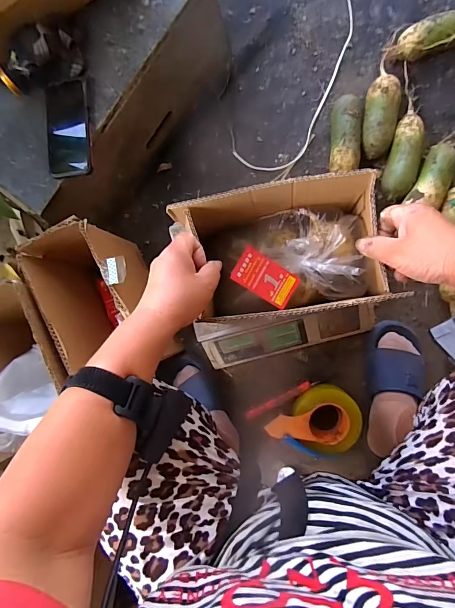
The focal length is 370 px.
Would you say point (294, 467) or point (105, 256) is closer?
point (105, 256)

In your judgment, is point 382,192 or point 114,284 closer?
point 114,284

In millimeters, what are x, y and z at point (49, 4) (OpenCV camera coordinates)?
(-277, -466, 574)

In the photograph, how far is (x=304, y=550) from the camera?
1.057ft

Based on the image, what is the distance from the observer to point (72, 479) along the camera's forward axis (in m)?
0.271

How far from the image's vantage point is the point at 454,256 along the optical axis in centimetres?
33.2

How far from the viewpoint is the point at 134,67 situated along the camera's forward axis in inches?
24.12

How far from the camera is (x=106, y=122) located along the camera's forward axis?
2.067ft

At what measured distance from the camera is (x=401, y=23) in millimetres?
726

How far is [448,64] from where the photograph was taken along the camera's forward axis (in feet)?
2.341

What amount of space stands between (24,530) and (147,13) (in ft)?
2.391

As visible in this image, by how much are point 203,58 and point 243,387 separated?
650mm

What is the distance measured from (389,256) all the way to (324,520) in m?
0.273

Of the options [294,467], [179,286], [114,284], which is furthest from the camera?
[294,467]

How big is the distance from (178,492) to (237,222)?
13.65 inches

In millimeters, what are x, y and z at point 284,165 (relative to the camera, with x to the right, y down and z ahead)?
(117, -285, 759)

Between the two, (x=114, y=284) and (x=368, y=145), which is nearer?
(x=114, y=284)

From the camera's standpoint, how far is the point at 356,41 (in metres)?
0.742

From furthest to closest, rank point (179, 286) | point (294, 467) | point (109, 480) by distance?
point (294, 467) → point (179, 286) → point (109, 480)

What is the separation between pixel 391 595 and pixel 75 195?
0.692 metres

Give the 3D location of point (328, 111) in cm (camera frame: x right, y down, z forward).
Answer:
(20.4, -39.1, 74.8)

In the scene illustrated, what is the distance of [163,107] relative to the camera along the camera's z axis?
70.9 cm

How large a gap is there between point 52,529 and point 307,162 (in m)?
0.724
